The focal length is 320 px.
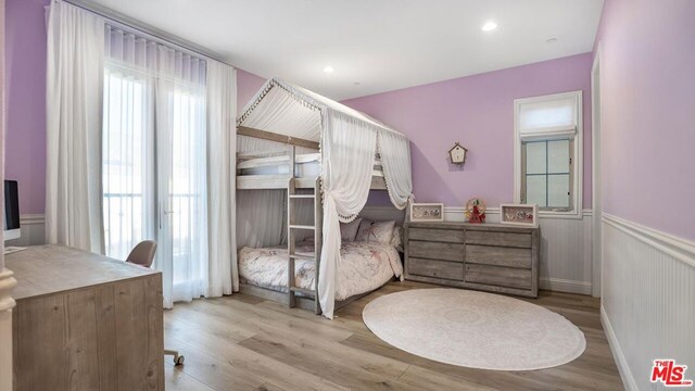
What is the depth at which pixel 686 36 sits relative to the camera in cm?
108

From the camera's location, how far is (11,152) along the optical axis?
236 cm

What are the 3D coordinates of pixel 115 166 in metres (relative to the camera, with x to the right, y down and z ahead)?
(-2.04, -0.25, 2.82)

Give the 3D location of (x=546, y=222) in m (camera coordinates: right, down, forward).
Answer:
(2.38, 0.32, 3.85)

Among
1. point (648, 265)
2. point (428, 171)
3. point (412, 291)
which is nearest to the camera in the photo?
point (648, 265)

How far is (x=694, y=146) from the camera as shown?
3.37ft

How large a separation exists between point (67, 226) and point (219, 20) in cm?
212

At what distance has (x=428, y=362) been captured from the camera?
2.15 meters

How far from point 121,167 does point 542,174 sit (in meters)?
4.56

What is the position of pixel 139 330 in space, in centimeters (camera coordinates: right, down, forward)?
(-91, 59, 141)

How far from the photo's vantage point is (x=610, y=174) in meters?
2.36

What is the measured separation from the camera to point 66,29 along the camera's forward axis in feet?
8.26

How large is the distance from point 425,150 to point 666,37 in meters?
3.37

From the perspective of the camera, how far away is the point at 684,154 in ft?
3.62

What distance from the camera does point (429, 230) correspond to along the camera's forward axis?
403 centimetres

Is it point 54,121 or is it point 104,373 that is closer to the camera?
point 104,373

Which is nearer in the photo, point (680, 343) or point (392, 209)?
point (680, 343)

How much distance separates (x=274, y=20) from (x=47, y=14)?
1.72 metres

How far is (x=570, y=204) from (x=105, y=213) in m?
4.82

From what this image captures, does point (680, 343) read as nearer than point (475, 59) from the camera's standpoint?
Yes

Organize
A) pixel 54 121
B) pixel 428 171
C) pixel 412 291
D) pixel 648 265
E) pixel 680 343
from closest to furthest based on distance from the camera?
1. pixel 680 343
2. pixel 648 265
3. pixel 54 121
4. pixel 412 291
5. pixel 428 171

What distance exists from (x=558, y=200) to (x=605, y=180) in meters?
1.40

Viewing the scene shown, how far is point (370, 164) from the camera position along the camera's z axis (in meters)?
3.68
